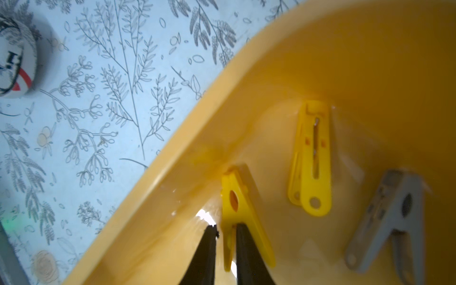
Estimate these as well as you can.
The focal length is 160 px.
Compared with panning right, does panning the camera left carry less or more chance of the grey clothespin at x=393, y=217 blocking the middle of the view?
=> Less.
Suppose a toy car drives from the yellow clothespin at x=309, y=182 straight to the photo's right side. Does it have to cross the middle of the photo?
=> No.
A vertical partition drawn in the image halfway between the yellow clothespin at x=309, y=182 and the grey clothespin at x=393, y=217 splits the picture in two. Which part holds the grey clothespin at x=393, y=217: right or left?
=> Right.
